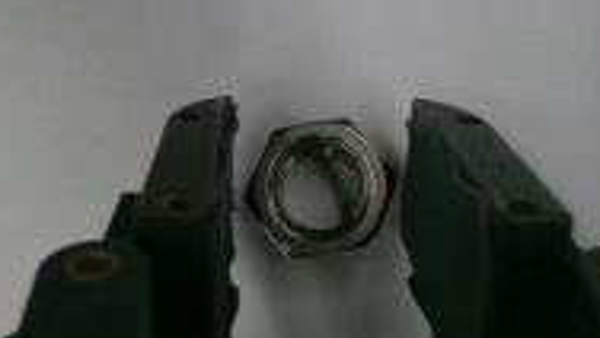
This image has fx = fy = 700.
Query: The point at x=483, y=294 vs the point at x=419, y=71: is the first one farther from the camera? Yes or no?
Result: no
Query: In this picture, how far from the camera is the point at x=295, y=100, in centimeters? Roughly is fine.
Result: 12
Query: Depth estimate for the point at x=304, y=97, please. In centimeters, please. Roughly is fine.
Result: 12
Query: Estimate the distance that separates the point at x=304, y=97 and the point at x=269, y=330. In centimeters, please. Roughly is fine.
Result: 4
Query: How far away does the point at x=368, y=46 sit from the point where this was shot, in centimeters? Roughly is fine.
Result: 12
Query: Need depth of the point at x=269, y=330 from the camera. In centimeters, please. Roughly is fine.
Result: 12
Query: distance from camera to the point at x=304, y=68, in centimeters? Roughly is fine.
Result: 12
